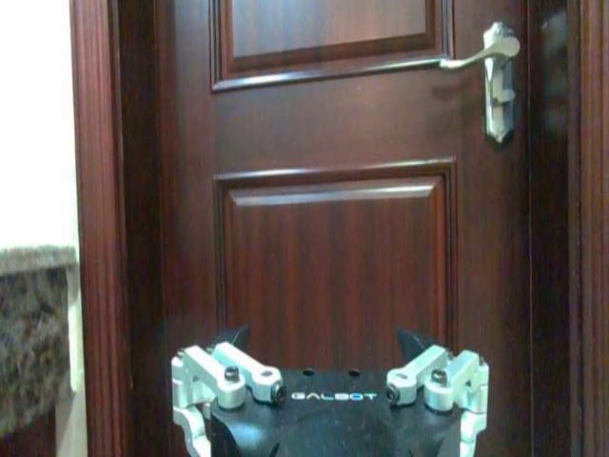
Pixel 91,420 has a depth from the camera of 52.8 cm.
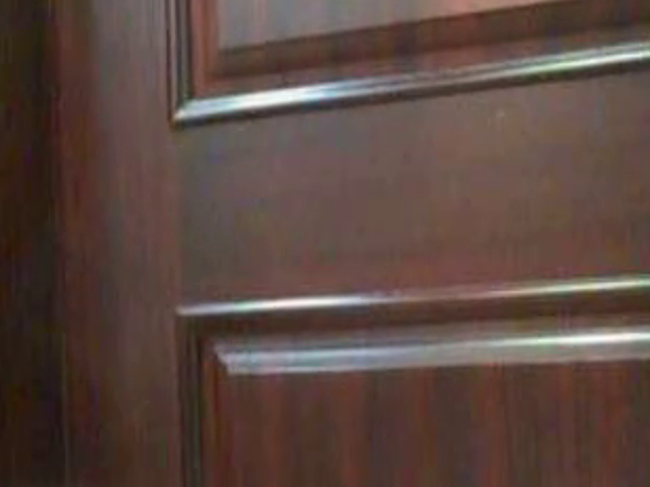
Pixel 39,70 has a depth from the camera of 62.1 cm.
